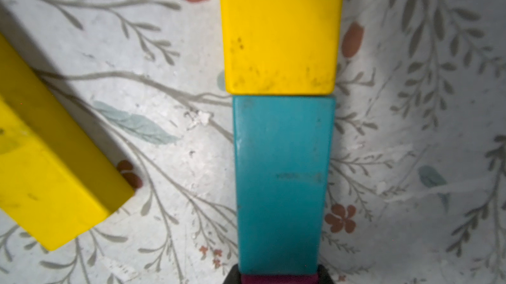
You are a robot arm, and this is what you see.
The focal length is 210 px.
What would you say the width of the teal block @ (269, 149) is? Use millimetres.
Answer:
28 millimetres
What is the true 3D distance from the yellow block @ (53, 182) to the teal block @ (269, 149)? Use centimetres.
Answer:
6.7 centimetres
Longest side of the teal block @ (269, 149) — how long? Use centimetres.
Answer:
5.9 centimetres
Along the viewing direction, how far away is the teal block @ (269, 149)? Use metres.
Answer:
0.062 metres
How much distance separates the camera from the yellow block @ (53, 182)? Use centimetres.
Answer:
6.5 centimetres
